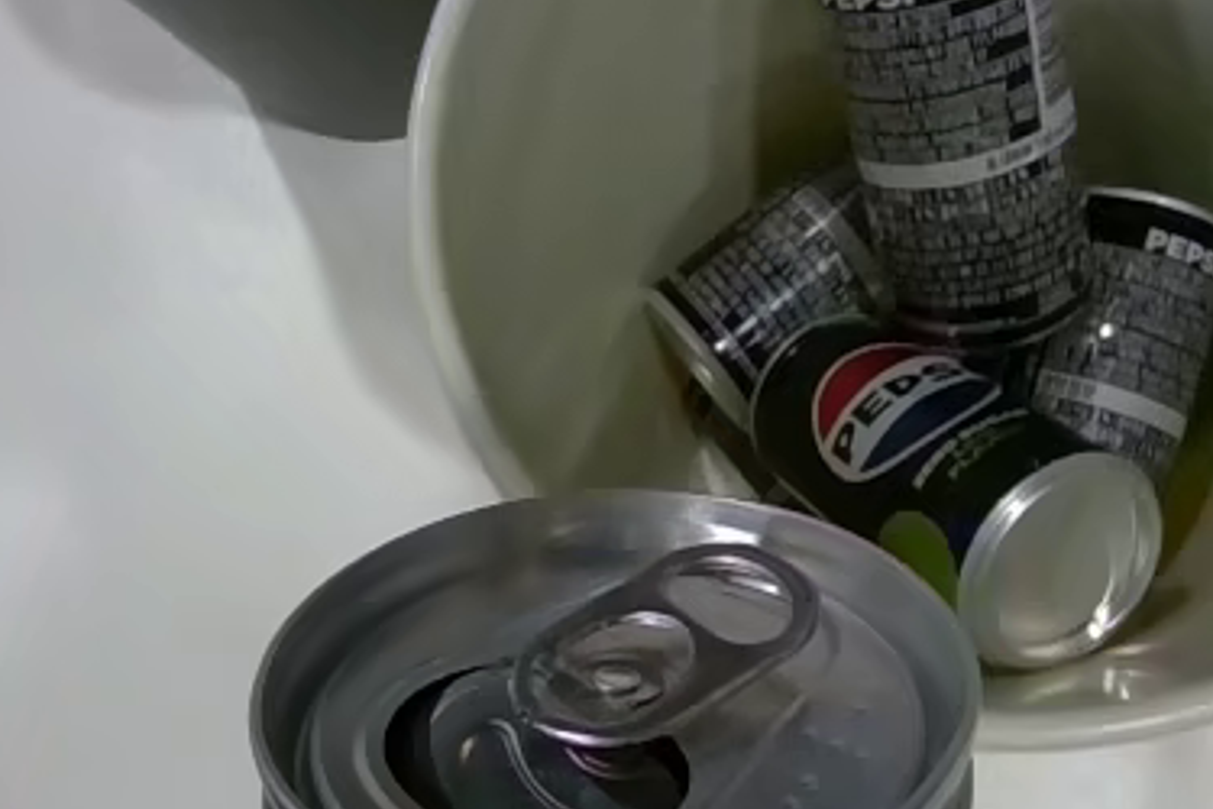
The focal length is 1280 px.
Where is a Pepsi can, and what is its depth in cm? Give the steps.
Location: (942, 4)
Opposite edges: (853, 124), (1066, 71)
Apparent span = √((1066 − 853)² + (124 − 71)²) = 219 px
True span ≈ 5.0 cm
Distance = focal length × true span / apparent span = 1280 × 5.0 / 219 = 29.2 cm
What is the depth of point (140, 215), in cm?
50.1
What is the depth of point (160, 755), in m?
0.460
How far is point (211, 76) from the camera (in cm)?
50.5
